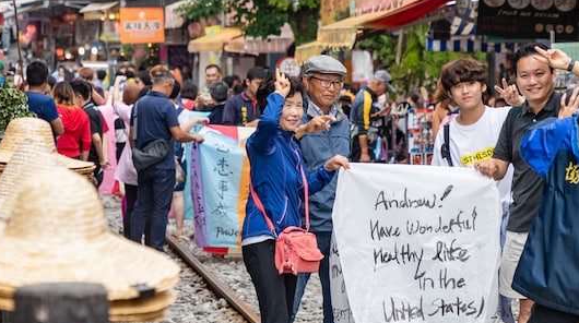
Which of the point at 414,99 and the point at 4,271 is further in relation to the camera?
the point at 414,99

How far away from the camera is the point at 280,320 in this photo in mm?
8364

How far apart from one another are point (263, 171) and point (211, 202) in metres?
7.02

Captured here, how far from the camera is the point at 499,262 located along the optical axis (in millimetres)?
8723

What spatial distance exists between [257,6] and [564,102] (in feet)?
78.5

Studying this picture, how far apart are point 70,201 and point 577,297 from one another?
277cm

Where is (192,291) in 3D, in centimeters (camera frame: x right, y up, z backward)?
(-98, -133, -1426)

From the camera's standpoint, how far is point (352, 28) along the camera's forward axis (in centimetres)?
1914

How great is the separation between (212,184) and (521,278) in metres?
9.35

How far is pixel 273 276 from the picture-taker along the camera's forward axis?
829 cm

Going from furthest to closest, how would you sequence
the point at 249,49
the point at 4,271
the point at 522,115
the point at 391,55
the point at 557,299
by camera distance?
the point at 249,49
the point at 391,55
the point at 522,115
the point at 557,299
the point at 4,271

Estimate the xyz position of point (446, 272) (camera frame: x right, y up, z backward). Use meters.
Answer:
(0.96, -0.68, -8.57)

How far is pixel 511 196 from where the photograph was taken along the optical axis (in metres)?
8.84

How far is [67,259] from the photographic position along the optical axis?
3.59 m

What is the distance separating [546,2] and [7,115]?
6.88 metres

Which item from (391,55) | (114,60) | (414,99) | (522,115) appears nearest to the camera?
(522,115)

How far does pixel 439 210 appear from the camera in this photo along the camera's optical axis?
854 cm

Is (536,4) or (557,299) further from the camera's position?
(536,4)

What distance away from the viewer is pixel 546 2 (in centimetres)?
1631

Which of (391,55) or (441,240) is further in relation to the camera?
(391,55)

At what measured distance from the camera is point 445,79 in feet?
29.0

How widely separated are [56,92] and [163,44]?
37.4 meters

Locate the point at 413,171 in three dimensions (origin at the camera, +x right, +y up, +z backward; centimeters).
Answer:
(75, -6, -850)
